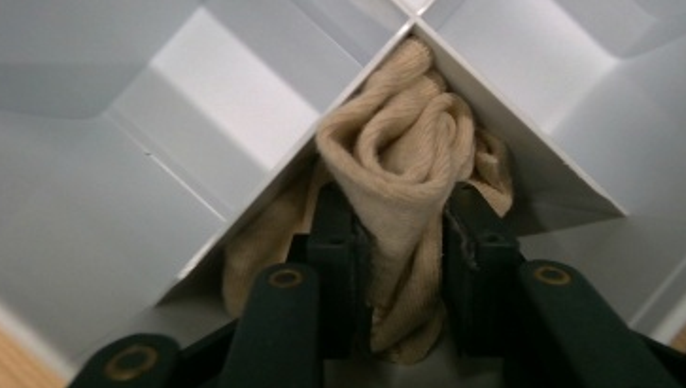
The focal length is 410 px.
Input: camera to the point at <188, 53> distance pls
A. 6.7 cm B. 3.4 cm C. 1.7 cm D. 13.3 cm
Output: D
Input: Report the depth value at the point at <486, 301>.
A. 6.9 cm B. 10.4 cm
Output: A
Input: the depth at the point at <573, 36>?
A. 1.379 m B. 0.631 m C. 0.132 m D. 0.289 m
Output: C
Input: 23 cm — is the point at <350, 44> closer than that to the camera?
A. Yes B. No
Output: A
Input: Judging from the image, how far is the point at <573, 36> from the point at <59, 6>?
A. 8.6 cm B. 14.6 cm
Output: B
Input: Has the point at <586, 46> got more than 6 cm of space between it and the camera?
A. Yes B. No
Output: A
